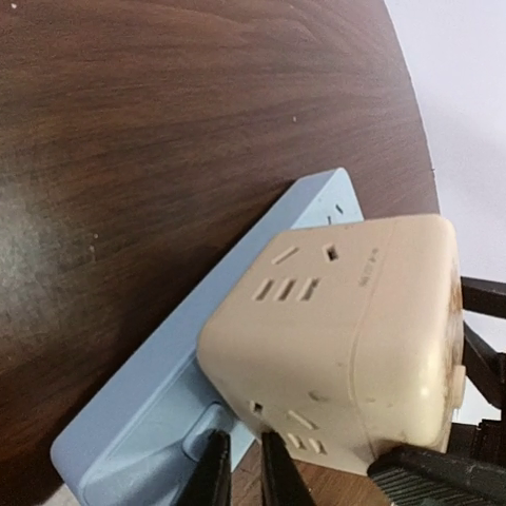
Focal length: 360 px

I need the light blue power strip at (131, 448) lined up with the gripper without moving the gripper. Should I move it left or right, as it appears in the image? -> right
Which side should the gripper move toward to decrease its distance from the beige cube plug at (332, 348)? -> right
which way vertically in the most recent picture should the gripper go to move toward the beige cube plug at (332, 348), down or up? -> up
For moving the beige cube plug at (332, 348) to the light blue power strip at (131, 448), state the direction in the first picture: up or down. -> down
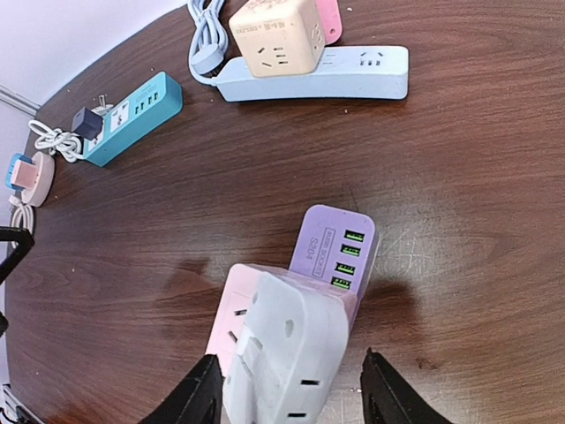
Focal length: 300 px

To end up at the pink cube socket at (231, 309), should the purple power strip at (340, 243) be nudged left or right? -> left
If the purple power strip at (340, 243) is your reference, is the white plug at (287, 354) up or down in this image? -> down
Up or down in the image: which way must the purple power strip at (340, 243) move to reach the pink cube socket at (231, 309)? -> down
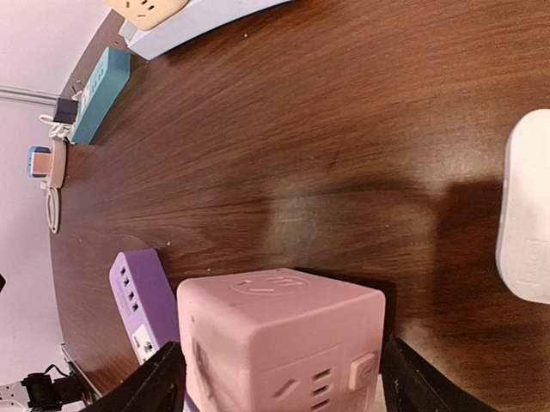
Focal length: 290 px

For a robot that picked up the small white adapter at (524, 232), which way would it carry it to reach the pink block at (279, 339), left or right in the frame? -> left
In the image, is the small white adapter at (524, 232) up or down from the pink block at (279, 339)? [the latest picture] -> up
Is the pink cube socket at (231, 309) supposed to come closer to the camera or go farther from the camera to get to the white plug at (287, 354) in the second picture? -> closer
